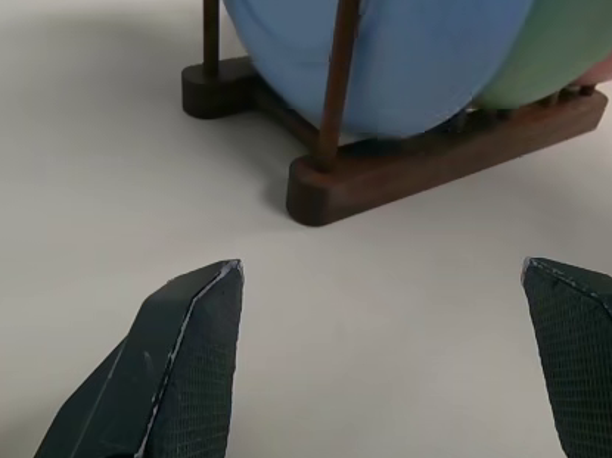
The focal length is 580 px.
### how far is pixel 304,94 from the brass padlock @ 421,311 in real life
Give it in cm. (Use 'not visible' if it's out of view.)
not visible

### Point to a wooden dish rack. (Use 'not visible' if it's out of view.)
441,158

